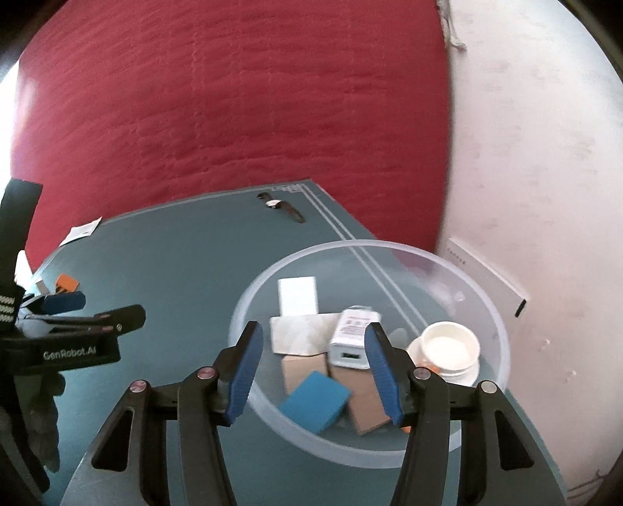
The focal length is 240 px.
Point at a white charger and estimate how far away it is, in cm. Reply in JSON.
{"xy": [351, 335], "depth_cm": 15.4}
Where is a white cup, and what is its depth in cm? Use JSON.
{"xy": [452, 346], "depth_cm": 16.0}
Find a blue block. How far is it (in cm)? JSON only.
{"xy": [315, 401], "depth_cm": 13.1}
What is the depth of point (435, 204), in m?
0.786
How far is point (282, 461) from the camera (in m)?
0.110
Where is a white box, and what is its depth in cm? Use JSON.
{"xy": [298, 296], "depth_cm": 19.6}
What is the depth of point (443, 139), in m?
0.659
